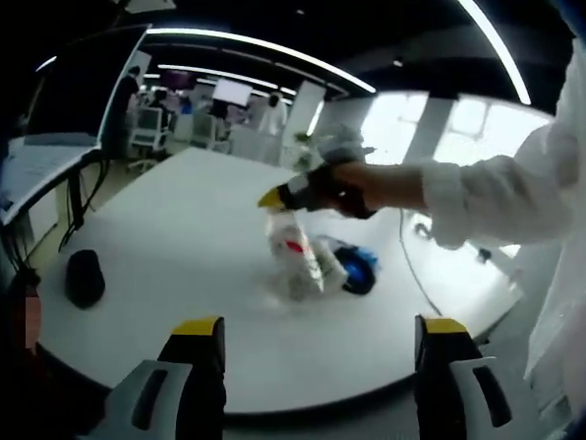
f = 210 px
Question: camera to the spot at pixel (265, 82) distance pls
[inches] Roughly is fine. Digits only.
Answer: 191

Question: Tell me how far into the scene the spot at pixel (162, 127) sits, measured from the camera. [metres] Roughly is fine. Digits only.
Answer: 2.24

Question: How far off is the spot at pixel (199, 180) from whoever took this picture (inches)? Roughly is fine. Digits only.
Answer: 25

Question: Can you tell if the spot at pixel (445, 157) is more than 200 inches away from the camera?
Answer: no

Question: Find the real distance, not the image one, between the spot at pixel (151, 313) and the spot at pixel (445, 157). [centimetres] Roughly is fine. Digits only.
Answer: 323

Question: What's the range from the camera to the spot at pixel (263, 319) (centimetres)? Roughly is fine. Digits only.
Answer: 26

